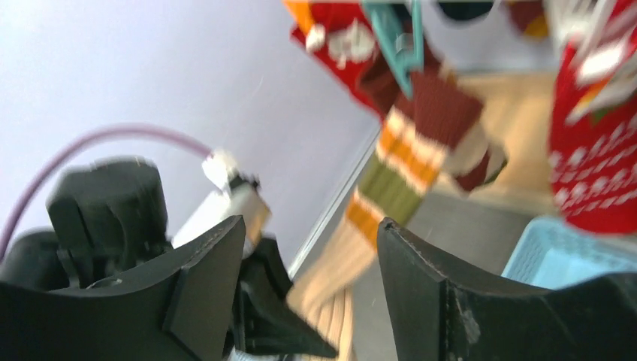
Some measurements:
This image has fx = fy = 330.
Input: Given 10 centimeters, is pixel (390, 176) nearer the camera than that? Return a boolean.
Output: false
Input: How far does pixel (457, 124) sit from pixel (403, 275)?
Output: about 13.9 centimeters
Input: quick check: pixel (366, 132) or pixel (457, 124) closer to cam?
Output: pixel (457, 124)
